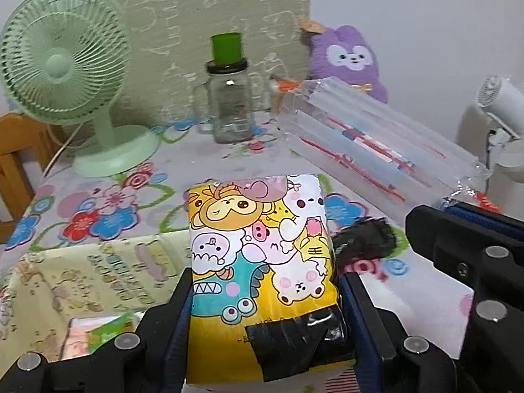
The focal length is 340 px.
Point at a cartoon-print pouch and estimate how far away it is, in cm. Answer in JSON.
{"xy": [265, 315], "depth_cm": 9.6}
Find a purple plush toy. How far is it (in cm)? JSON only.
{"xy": [340, 52], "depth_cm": 60.7}
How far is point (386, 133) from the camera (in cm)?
14.3
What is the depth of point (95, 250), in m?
0.252
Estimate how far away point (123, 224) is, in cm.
43.1
